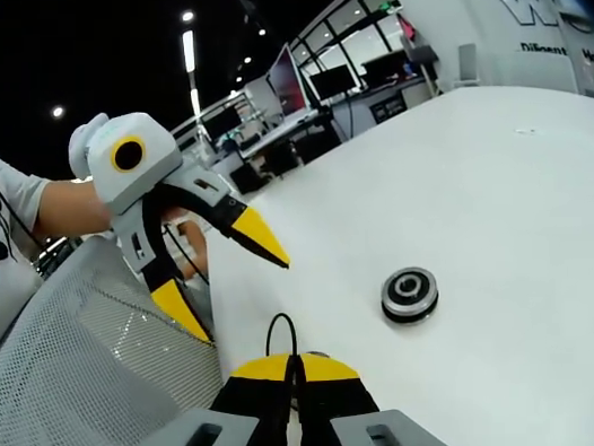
Q: Distance of the surface at <341, 173> from the lens, in centimetres? Leave out the unit.
A: 45.1
Q: Tell me how far into the scene the surface at <238, 52> sits, measured from the camera. Measure in centimetres. Leave out the unit.
A: 327.7
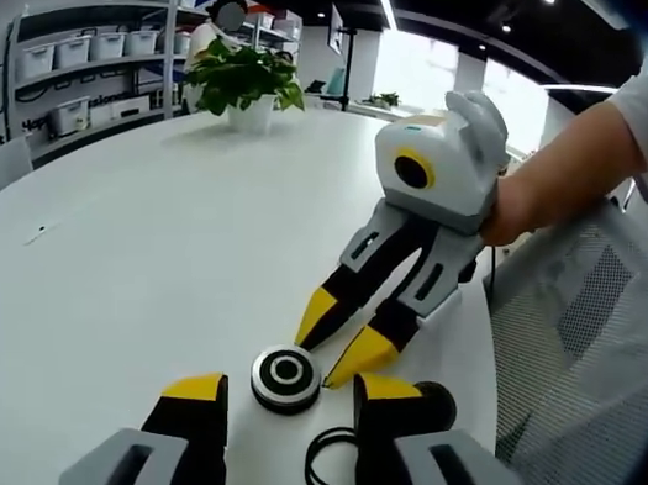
Q: Distance of the surface at <452, 291> from the lens, in centimetres? Leave out the unit.
A: 13.9
Q: Tell me how far into the scene the surface at <161, 104> sits, measured from the camera. Measure in centimetres. Leave out the unit.
A: 199.5
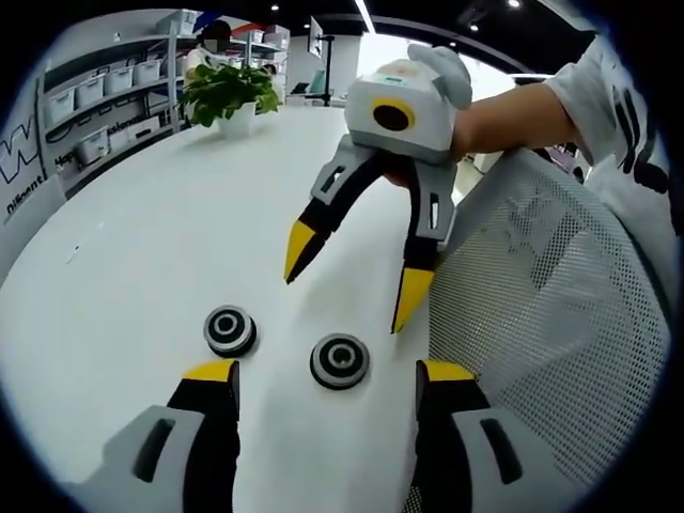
Q: Distance of the surface at <231, 290> from the lens, in centimetres? Leave out the unit.
A: 20.7
Q: Tell me how far into the scene the surface at <504, 260> sits, measured from the camera. Measure in centimetres. Leave out the unit.
A: 19.0
